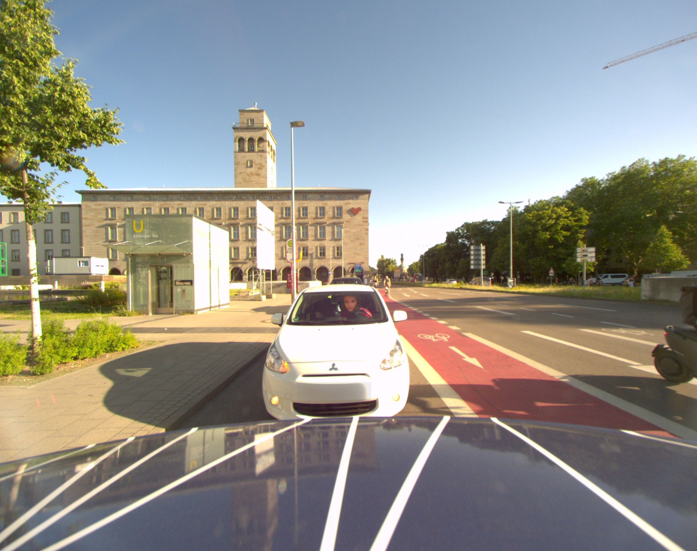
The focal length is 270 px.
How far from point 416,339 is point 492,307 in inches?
335

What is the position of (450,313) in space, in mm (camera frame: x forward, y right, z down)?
(11774, 4546, 1699)

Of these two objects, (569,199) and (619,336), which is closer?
(619,336)

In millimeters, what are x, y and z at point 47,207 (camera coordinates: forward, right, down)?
(5323, -5710, -1276)

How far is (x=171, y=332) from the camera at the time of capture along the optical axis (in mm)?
8352

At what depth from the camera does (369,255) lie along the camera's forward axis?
5610 cm

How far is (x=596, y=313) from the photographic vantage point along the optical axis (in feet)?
33.5

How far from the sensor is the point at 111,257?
5689 centimetres

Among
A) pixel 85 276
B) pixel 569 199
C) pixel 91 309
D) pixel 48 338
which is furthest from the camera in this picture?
pixel 569 199

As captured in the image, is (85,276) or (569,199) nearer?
(85,276)

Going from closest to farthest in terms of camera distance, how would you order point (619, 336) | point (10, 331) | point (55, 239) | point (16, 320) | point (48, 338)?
point (48, 338) → point (619, 336) → point (10, 331) → point (16, 320) → point (55, 239)

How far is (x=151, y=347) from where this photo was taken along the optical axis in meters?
6.55

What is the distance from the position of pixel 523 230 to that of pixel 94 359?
61.9m

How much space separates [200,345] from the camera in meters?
6.73

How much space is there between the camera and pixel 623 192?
54.3m

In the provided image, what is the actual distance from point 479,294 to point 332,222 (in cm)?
3889

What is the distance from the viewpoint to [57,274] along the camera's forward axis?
45.9 m

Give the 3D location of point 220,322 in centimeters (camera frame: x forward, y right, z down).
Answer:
(1013, -476, 176)

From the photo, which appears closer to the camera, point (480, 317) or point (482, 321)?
point (482, 321)

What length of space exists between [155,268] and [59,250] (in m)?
73.0

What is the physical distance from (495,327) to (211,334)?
8.68 meters

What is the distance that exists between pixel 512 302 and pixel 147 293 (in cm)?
1846

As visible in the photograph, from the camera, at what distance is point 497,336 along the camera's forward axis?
7.15 meters
